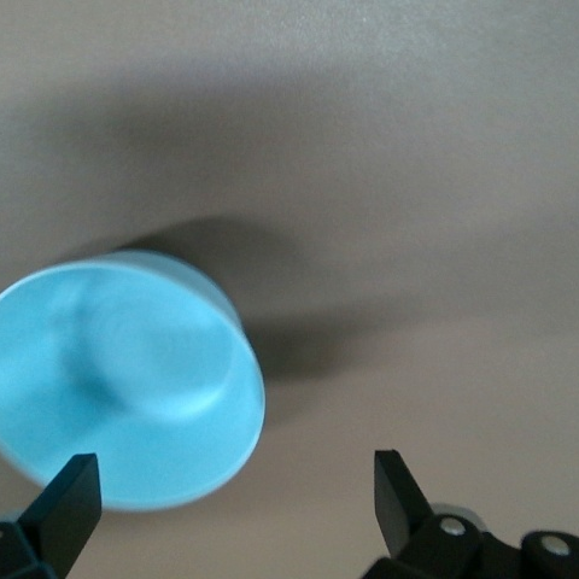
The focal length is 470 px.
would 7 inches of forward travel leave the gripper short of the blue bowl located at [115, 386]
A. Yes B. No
B. No
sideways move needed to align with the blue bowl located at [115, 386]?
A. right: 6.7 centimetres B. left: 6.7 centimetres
B. left: 6.7 centimetres
